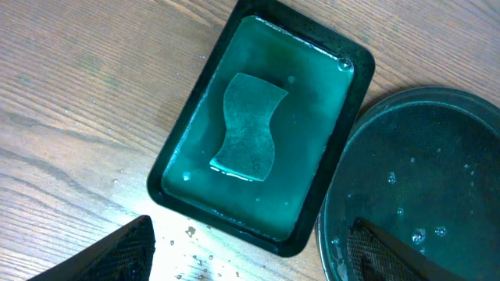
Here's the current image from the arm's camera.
The fingertips would come level with the sponge after a forward move of 0.204 metres.
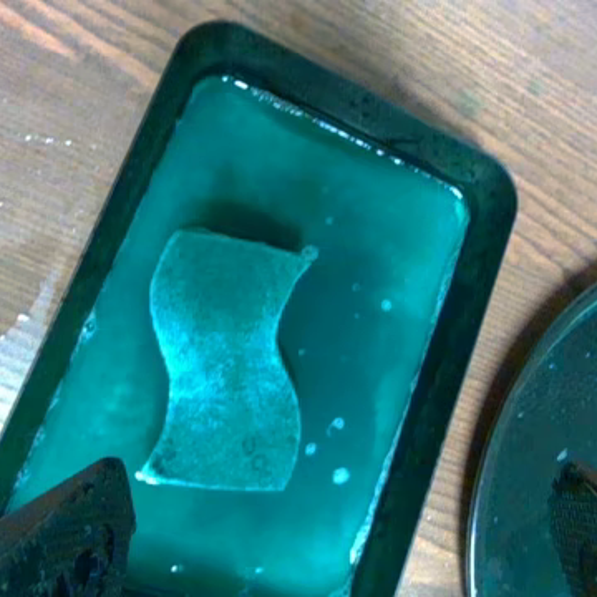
The fingertips would come level with the sponge at column 223, row 382 after a forward move of 0.134 metres.
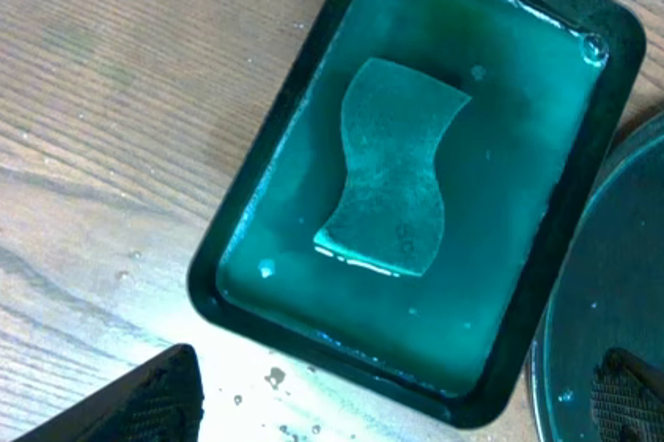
The fingertips would come level with the green sponge after a forward move of 0.201 metres.
